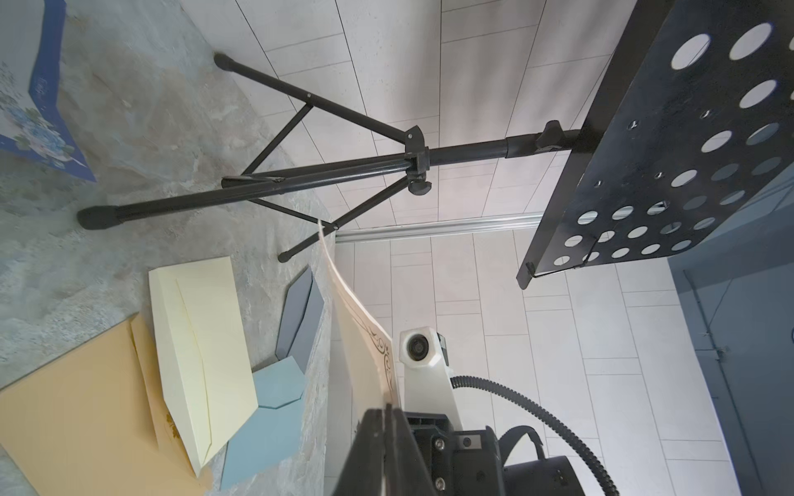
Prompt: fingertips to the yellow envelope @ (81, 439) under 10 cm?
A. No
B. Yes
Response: A. No

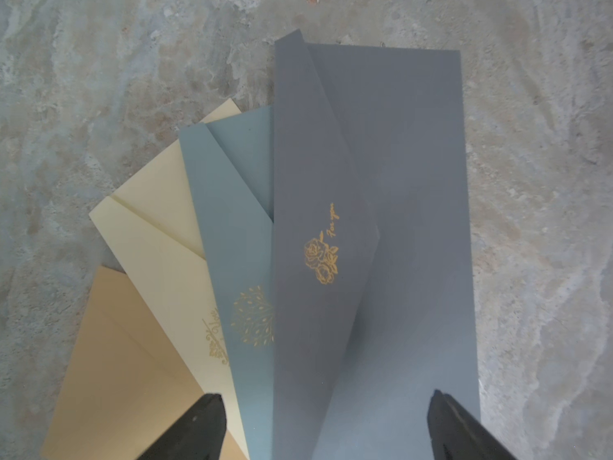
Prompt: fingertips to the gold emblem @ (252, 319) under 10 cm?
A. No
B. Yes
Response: B. Yes

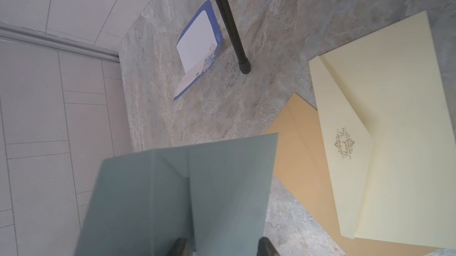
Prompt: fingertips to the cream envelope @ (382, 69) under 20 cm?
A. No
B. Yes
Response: A. No

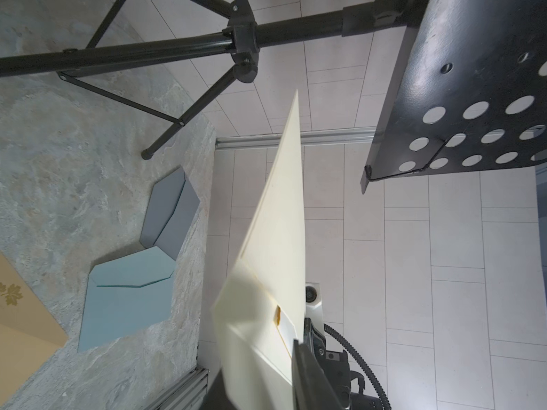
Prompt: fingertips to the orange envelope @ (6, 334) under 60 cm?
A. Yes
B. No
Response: A. Yes

